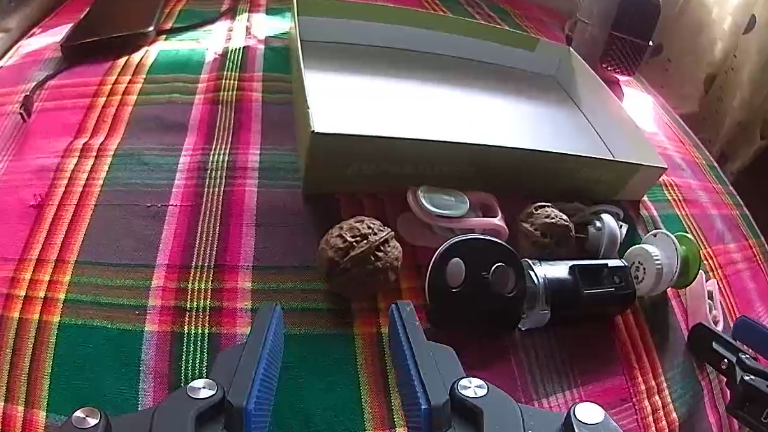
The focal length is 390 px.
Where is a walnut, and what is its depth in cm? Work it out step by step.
Location: (360, 253)
Endpoints: (323, 275), (396, 238)
Span in pixels = sqrt((396 - 323)^2 + (275 - 238)^2) = 82 px
Physical span: about 2.9 cm
Distance = focal length * physical span / span in pixels = 390 * 2.9 / 82 = 13.8 cm
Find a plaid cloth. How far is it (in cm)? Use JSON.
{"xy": [80, 256], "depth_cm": 13.7}
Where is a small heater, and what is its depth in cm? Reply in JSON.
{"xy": [612, 28], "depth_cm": 28.6}
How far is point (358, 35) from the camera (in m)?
0.26
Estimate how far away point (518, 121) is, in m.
0.24
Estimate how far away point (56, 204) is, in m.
0.15
